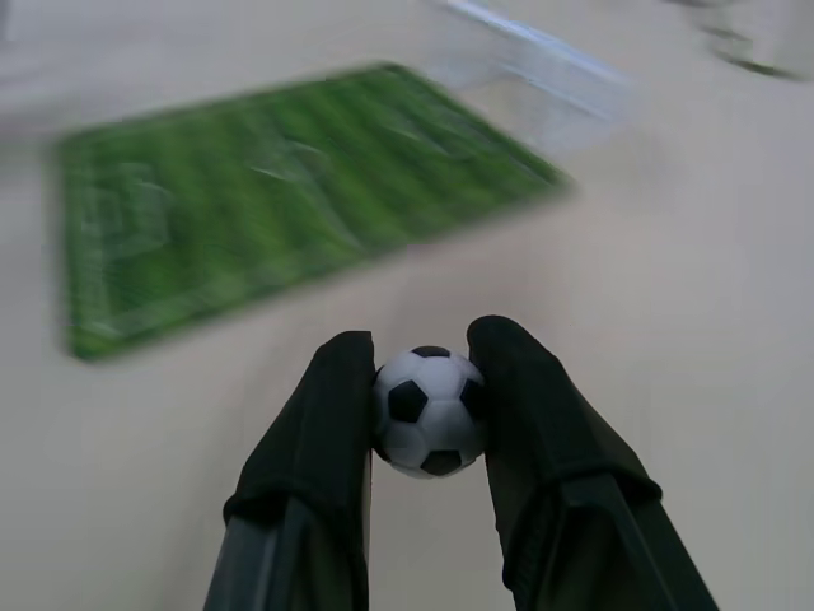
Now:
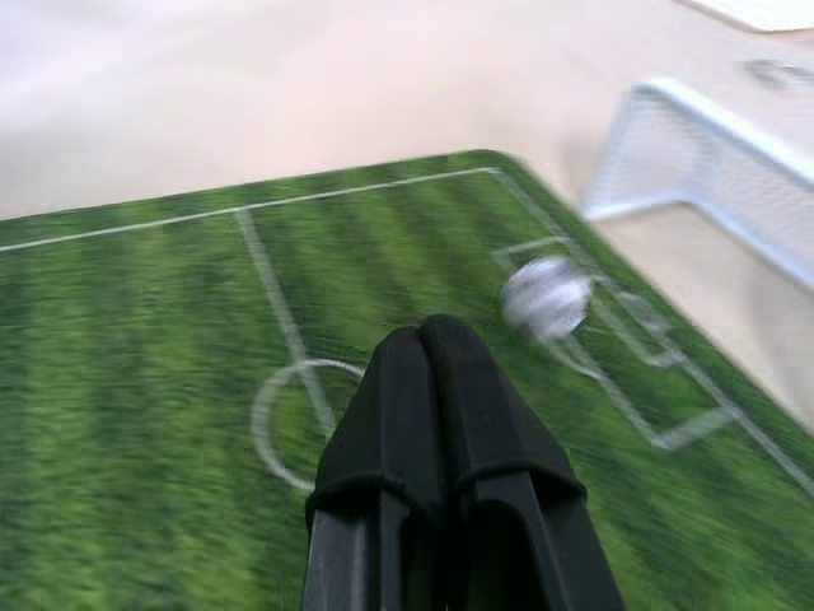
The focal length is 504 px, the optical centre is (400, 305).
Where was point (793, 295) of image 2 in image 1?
[557, 101]
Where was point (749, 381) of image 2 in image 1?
[506, 134]
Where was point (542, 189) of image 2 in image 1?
[417, 72]
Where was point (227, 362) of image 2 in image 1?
[249, 157]
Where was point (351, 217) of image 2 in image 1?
[307, 99]
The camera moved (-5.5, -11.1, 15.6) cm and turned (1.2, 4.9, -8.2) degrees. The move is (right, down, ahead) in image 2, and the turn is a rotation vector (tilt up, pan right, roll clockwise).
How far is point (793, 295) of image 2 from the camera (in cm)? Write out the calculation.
In image 1: (557, 101)
Lens distortion: small
With the camera's turn undone = (557, 101) rotated by (-1.2, -4.9, 8.2) degrees = (536, 139)
Parallax in x = 536 - 793 = -257 px
Pixels from centre = 536 - 400 = 136 px
Depth = (focal length * move right - pixels from centre * move ahead) / parallax = (504 * (-5.5) - 136 * 15.6) / (-257) = (-2772 - 2121.6) / (-257) = -4893.6 / (-257) = 19.0 cm
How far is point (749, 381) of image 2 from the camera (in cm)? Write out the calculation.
In image 1: (506, 134)
Lens distortion: small
With the camera's turn undone = (506, 134) rotated by (-1.2, -4.9, 8.2) degrees = (483, 162)
Parallax in x = 483 - 749 = -266 px
Pixels from centre = 483 - 400 = 83 px
Depth = (focal length * move right - pixels from centre * move ahead) / parallax = (504 * (-5.5) - 83 * 15.6) / (-266) = (-2772 - 1294.8) / (-266) = -4066.8 / (-266) = 15.3 cm
